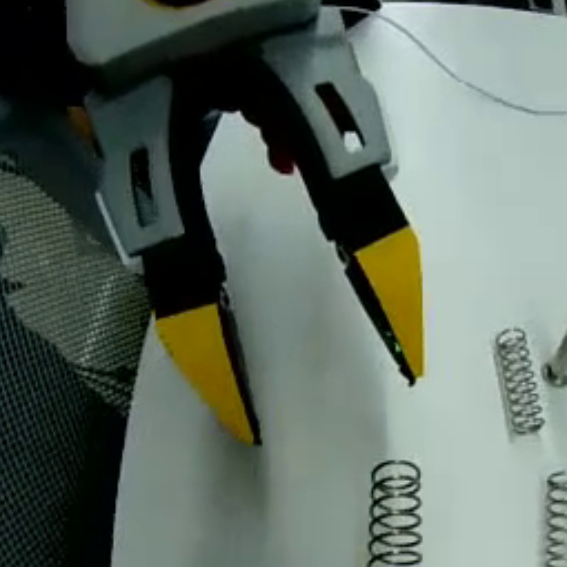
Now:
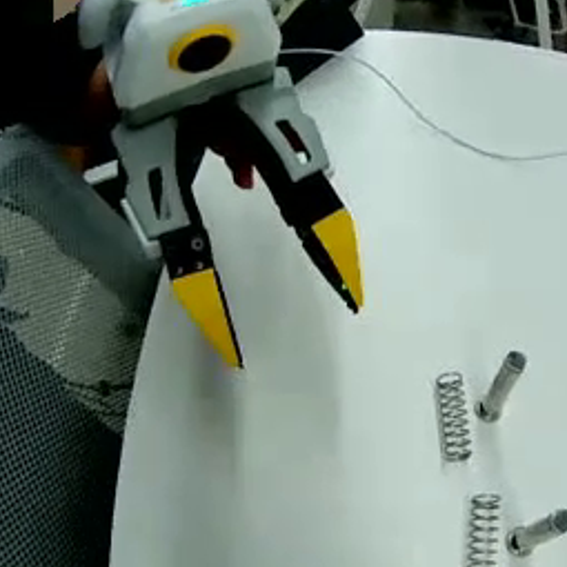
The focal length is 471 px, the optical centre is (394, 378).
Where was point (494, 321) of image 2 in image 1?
[554, 276]
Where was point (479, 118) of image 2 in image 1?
[511, 78]
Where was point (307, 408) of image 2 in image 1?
[345, 377]
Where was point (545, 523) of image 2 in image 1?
out of view
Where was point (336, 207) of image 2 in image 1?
moved
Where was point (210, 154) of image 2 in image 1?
[230, 118]
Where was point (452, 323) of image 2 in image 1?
[508, 279]
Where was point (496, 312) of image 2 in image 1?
[556, 266]
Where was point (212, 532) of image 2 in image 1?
[232, 530]
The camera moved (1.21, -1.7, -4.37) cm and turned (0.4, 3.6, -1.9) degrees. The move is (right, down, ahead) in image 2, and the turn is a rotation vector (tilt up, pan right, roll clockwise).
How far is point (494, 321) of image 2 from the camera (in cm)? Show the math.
In image 1: (554, 276)
Lens distortion: too large to triangulate
Depth ≈ 31.3 cm
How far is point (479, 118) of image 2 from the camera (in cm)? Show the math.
In image 1: (511, 78)
Lens distortion: too large to triangulate
Depth ≈ 45.2 cm
